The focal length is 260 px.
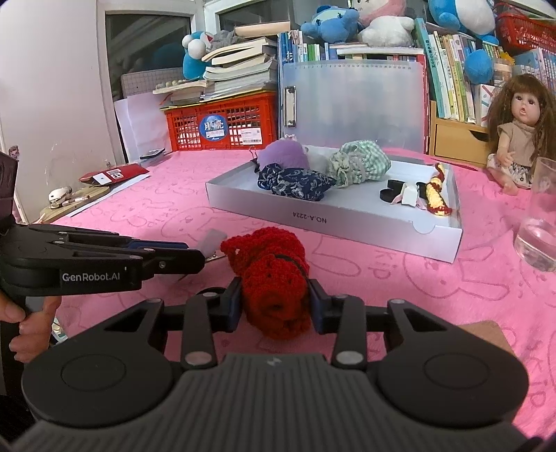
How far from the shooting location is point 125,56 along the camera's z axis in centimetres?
57.3

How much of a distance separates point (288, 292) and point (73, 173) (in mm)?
677

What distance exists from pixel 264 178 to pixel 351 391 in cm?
30.6

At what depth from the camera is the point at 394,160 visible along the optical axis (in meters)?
0.388

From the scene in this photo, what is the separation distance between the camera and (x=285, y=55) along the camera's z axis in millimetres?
524

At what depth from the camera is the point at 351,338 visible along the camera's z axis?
6.5cm

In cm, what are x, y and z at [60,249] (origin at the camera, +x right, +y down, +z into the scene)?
(-11.3, 1.4, 10.0)

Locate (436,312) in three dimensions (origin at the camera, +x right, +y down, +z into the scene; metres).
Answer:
(0.117, 0.066, 0.154)

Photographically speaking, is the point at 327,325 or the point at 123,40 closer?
the point at 327,325

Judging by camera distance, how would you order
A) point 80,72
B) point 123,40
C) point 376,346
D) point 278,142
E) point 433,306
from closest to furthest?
point 376,346, point 433,306, point 278,142, point 80,72, point 123,40

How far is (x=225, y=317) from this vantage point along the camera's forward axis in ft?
0.300

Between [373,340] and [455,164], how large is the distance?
1.520ft

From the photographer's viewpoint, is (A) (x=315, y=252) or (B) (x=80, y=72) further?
(B) (x=80, y=72)

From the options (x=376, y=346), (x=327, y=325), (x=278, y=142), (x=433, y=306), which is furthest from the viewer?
(x=278, y=142)

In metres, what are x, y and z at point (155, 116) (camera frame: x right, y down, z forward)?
(-0.380, -0.332, 0.706)

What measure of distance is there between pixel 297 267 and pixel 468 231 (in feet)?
0.771

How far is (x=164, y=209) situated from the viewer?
1.174 ft

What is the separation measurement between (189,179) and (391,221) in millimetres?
383

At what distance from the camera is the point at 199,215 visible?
1.073 ft

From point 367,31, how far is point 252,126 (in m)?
0.390

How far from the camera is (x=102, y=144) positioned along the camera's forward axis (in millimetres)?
570

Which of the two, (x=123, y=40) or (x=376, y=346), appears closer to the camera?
(x=376, y=346)

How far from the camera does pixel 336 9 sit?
1.620 ft
